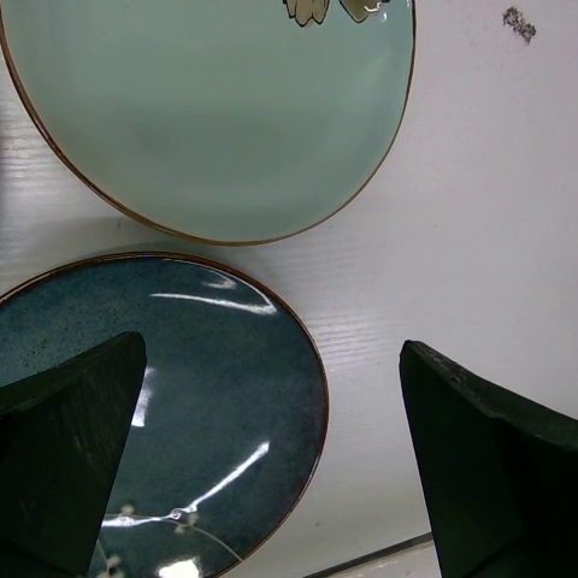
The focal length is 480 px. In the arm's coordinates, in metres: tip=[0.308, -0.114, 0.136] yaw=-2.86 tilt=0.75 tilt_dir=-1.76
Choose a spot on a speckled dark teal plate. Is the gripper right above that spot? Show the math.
Speckled dark teal plate: pixel (229, 432)
Spot straight below the gripper: (199, 283)
Error right in the image ≈ 0.019 m
Error up in the image ≈ -0.097 m
Image right, in the arm's axes = (cos(yaw), sin(yaw)) = (cos(-2.86), sin(-2.86)) = (-0.961, -0.278)
Image up, in the arm's axes = (-sin(yaw), cos(yaw)) = (0.278, -0.961)
Move = error right × image right + error up × image up = 0.019 × (-0.961, -0.278) + (-0.097) × (0.278, -0.961) = (-0.045, 0.088) m
Target = tip + move = (0.308, -0.114) + (-0.045, 0.088) = (0.263, -0.026) m
Distance to move = √((-0.045)² + 0.088²) = 0.099 m
Lined up (within 0.02 m)? 0.099 ≥ 0.02, so no
